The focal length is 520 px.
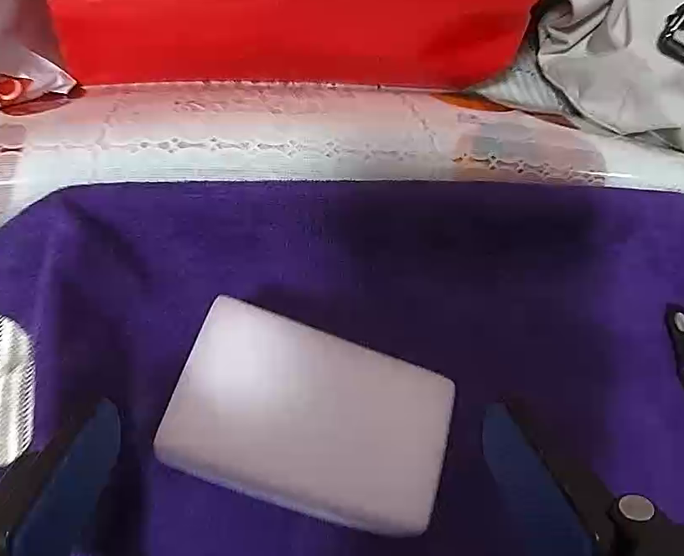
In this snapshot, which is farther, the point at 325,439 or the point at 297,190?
the point at 297,190

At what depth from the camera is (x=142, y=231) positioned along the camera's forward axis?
156 millimetres

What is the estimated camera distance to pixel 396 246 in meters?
0.19

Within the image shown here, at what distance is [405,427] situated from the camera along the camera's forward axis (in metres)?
0.15

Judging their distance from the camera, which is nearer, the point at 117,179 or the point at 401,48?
the point at 117,179

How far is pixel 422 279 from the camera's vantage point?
0.20 metres

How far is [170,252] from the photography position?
0.16 meters

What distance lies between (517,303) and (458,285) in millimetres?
29

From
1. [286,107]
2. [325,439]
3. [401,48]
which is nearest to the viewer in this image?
[325,439]

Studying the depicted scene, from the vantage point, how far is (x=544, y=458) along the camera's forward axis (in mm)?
86

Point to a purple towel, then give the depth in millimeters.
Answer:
(353, 259), 188 millimeters

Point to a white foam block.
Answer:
(307, 423)

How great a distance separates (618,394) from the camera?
203mm

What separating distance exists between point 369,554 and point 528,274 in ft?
0.43

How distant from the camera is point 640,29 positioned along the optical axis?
21.6 centimetres

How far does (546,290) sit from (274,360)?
13.0 cm

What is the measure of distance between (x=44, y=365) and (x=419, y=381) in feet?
0.36

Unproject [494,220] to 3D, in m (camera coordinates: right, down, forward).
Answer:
(0.060, -0.022, 0.198)

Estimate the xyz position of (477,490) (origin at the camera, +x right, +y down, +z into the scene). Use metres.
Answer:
(0.050, 0.077, 0.173)
